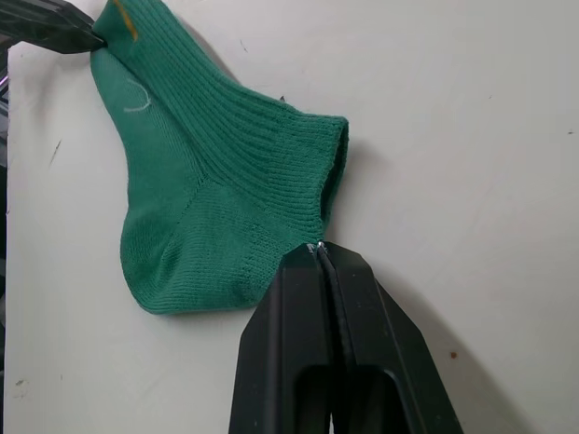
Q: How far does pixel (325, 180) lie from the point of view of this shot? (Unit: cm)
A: 10.7 cm
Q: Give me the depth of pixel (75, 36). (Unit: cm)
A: 22.8 cm
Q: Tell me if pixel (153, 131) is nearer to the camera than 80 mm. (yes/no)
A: No
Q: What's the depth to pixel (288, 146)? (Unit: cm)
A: 11.7 cm
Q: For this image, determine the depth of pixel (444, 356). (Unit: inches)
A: 3.3 in
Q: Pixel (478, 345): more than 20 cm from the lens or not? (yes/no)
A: No
